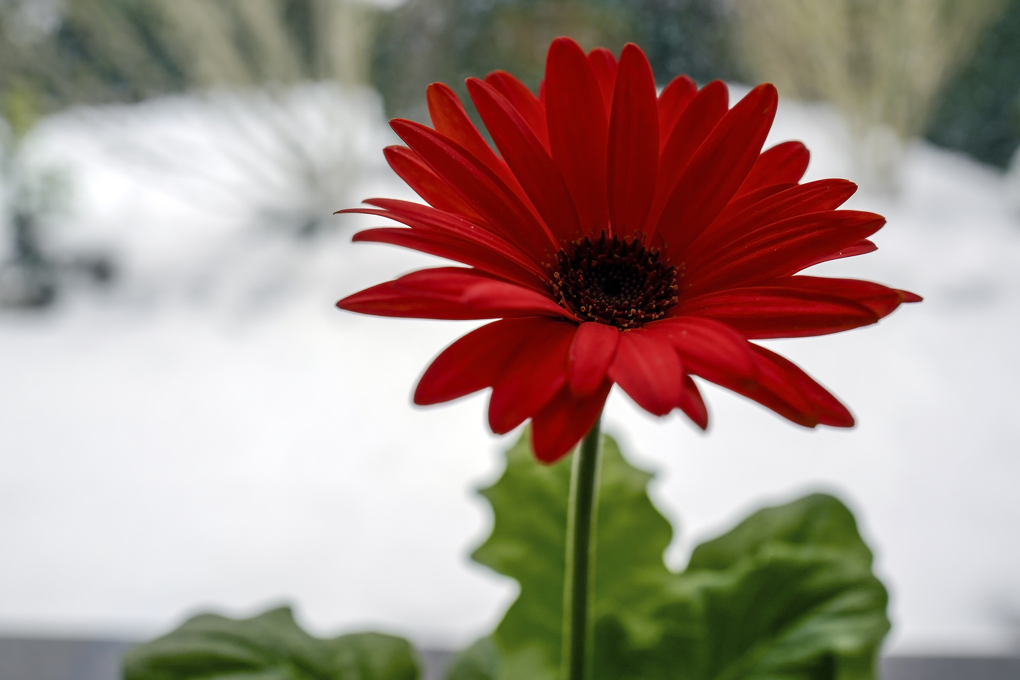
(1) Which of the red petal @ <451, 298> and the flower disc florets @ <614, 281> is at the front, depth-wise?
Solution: red petal
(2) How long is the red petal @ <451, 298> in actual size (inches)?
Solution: 1.4
